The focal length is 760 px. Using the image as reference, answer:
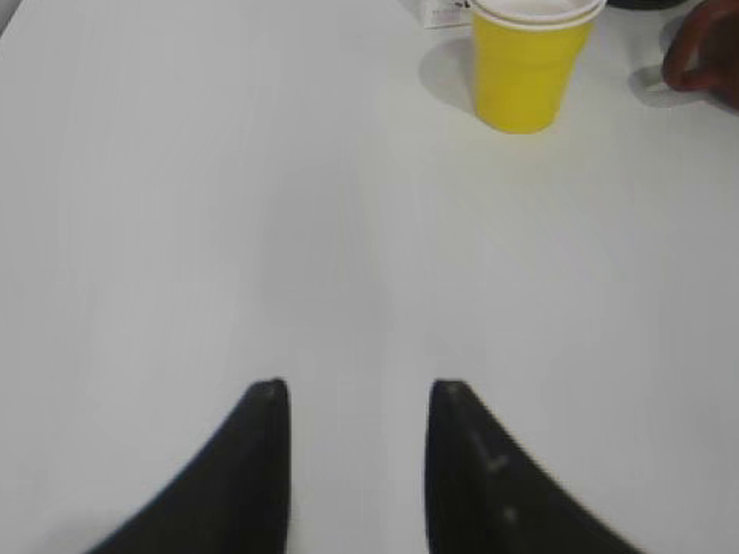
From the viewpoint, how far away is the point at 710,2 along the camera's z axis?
40.6cm

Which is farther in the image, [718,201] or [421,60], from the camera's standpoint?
[421,60]

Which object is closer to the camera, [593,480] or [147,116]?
[593,480]

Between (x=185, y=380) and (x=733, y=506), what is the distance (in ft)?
0.730

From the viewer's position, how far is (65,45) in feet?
1.632

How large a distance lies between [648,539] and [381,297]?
0.481 feet

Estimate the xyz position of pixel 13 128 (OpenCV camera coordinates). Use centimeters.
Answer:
(-21.2, -8.8, 44.2)

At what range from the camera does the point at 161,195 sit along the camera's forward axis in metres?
0.406

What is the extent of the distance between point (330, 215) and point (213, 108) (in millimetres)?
117

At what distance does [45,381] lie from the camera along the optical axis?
1.092 ft

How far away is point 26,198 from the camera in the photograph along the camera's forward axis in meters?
0.405

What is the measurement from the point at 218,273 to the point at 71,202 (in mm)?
100

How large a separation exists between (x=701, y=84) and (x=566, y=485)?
0.847ft

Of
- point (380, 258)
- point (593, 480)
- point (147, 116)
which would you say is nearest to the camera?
point (593, 480)

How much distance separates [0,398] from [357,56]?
295 millimetres

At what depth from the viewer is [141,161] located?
423 mm

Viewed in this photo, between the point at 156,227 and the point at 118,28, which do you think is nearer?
the point at 156,227

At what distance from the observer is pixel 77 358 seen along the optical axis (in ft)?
1.116

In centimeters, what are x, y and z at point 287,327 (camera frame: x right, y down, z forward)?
(-3.8, 2.3, 34.9)

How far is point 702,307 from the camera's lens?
0.356 m

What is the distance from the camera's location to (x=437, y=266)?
1.223 feet

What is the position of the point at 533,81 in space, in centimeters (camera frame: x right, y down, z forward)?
(8.7, -10.5, 40.4)

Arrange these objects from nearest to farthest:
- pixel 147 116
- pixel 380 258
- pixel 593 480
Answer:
pixel 593 480 → pixel 380 258 → pixel 147 116
